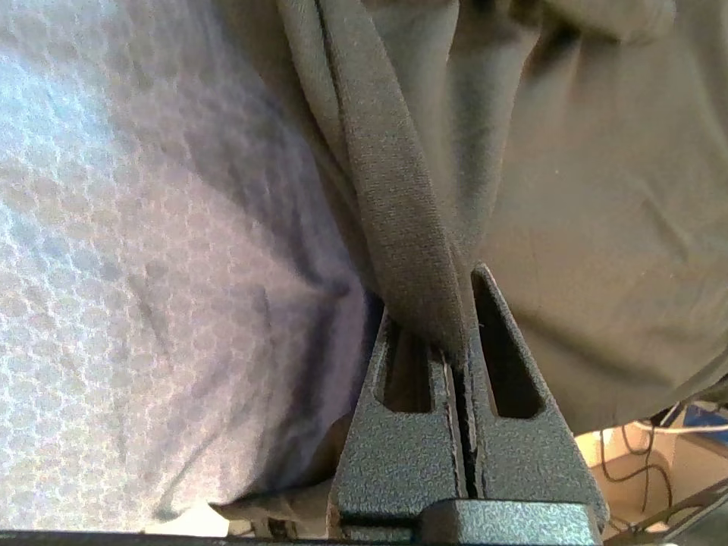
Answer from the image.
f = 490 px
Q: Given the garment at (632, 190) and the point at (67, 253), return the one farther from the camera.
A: garment at (632, 190)
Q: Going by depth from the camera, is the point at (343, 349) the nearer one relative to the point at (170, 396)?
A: Nope.
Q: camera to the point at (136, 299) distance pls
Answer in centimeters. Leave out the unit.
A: 15.8
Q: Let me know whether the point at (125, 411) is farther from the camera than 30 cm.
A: Nope.
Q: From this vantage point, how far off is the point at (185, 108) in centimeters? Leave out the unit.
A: 15.1
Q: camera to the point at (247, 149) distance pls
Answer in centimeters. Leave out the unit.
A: 16.3
